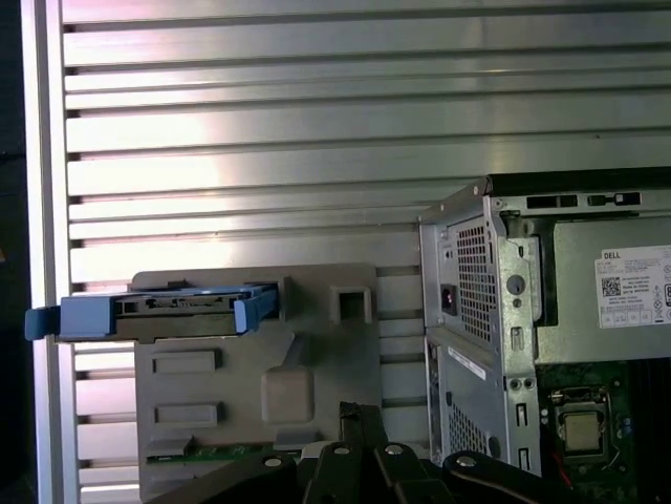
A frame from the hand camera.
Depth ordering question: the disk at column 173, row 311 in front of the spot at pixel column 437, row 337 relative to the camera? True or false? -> True.
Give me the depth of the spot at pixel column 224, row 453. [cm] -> Approx. 35.0 centimeters.
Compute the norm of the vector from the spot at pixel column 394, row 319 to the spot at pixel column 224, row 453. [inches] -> Approx. 7.3 inches.
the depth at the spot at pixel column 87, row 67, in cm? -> Approx. 38.0 centimeters.
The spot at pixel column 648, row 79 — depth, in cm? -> Approx. 39.0 centimeters.
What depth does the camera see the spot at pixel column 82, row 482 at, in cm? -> Approx. 36.8 centimeters.
